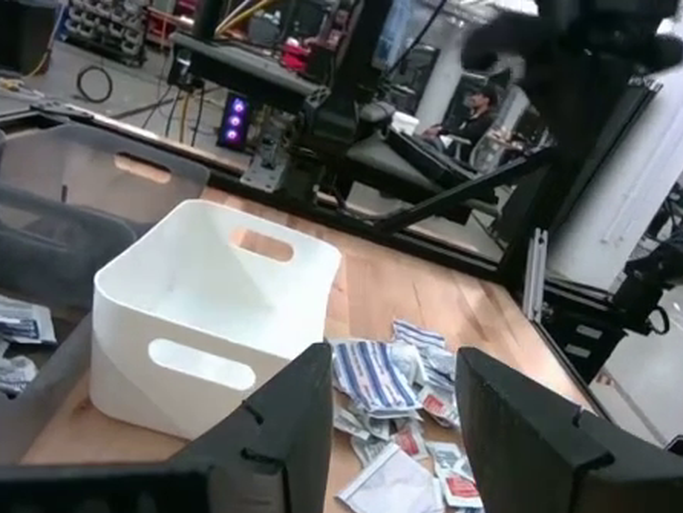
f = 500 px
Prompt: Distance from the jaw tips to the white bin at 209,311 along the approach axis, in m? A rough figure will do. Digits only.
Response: 0.31

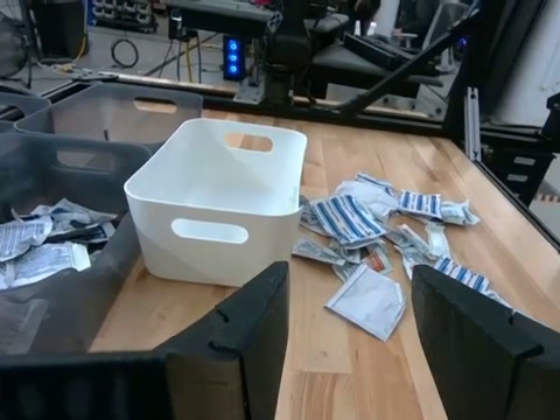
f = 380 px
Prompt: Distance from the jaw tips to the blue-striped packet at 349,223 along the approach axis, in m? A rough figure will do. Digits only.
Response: 0.29

